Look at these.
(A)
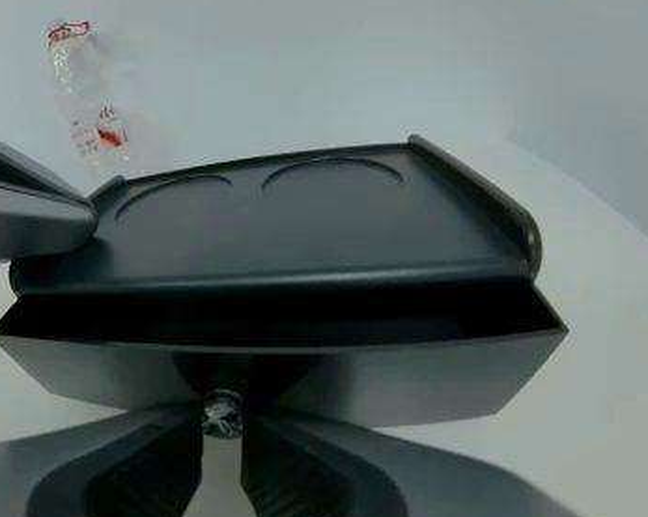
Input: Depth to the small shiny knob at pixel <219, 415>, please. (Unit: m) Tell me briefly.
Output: It's roughly 0.094 metres from the lens.
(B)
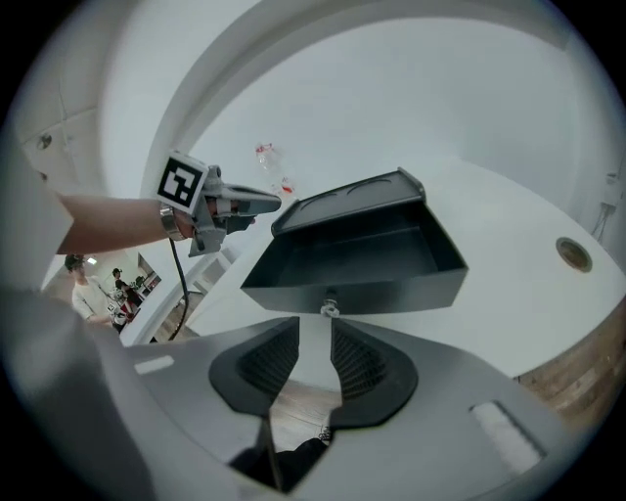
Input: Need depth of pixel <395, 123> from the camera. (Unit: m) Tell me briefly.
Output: I'd say 0.370 metres.
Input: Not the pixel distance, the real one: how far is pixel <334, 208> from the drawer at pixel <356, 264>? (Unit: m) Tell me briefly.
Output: Straight line: 0.094 metres.
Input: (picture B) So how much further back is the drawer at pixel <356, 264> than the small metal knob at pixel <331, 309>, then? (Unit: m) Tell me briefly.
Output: Close to 0.064 metres.
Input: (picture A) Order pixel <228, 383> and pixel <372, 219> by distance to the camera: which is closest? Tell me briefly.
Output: Pixel <228, 383>, it seems.
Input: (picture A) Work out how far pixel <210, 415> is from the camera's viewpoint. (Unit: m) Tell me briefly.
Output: Pixel <210, 415> sits about 0.093 metres away.
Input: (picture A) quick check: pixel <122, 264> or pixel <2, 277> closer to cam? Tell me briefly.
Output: Pixel <122, 264>, I think.
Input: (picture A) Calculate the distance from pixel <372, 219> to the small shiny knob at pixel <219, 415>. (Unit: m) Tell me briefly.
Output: Close to 0.110 metres.
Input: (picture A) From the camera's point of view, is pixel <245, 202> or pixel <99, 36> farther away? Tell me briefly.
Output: I'd go with pixel <99, 36>.
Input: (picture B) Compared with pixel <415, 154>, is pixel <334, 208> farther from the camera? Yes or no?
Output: No.
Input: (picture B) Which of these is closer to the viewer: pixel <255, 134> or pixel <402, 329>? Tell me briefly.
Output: Looks like pixel <402, 329>.
